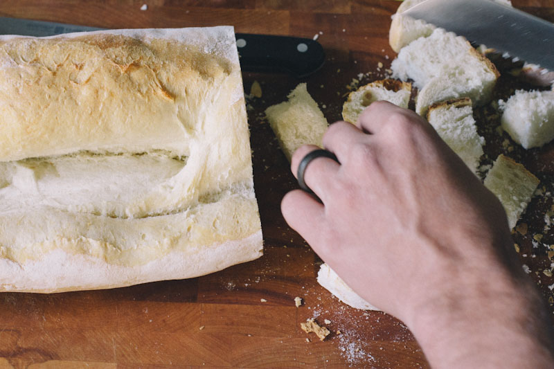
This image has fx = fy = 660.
Is the surface at (6, 315) or is the black ring on finger seen at (307, 162) the farther one from the camera? Reply in plain English. -> As for the surface at (6, 315) and the black ring on finger seen at (307, 162), the farther away is the surface at (6, 315).
The black knife handle seen at (279, 54) or the surface at (493, 244), which one's closer? Reply in plain English. -> Between the surface at (493, 244) and the black knife handle seen at (279, 54), the one that comes first in depth is the surface at (493, 244).
quick check: the surface at (64, 239) or the torn bread piece seen at (445, 70) closer to cam? Reply in plain English. -> Comparing the surface at (64, 239) with the torn bread piece seen at (445, 70), the nearer to the camera is the surface at (64, 239).
What distance is the surface at (368, 170) from the camera at? Reply in plain English. -> The estimated depth of the surface at (368, 170) from the camera is 11.8 inches.
From the black ring on finger seen at (307, 162), how far is the torn bread piece seen at (445, 70)? Reply in plain English. -> The segment joining the black ring on finger seen at (307, 162) and the torn bread piece seen at (445, 70) has a length of 6.6 inches.
